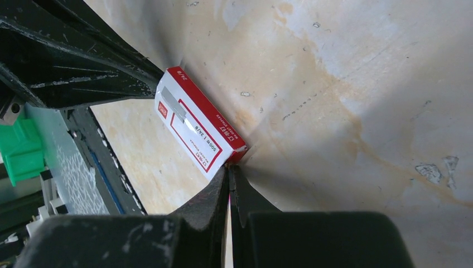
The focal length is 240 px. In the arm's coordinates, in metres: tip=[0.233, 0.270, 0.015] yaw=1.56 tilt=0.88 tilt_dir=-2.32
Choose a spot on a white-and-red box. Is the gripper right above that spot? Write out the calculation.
White-and-red box: pixel (214, 145)
Spot straight below the gripper: (234, 167)
Gap right in the picture ≈ -0.005 m
Gap up in the picture ≈ 0.017 m
Picture right, in the arm's axes = (cos(yaw), sin(yaw)) = (cos(1.56), sin(1.56)) = (0.011, 1.000)
Picture up, in the arm's axes = (-sin(yaw), cos(yaw)) = (-1.000, 0.011)
Move = gap right × picture right + gap up × picture up = -0.005 × (0.011, 1.000) + 0.017 × (-1.000, 0.011) = (-0.017, -0.005) m
Target = tip + move = (0.233, 0.270) + (-0.017, -0.005) = (0.216, 0.265) m
Distance to move = √((-0.017)² + (-0.005)²) = 0.018 m
Lined up (within 0.02 m)? 0.018 < 0.02, so yes
